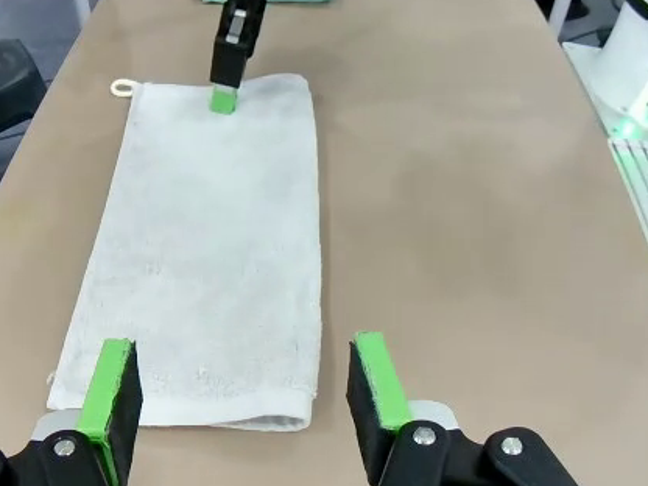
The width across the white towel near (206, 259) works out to 17.8 cm.
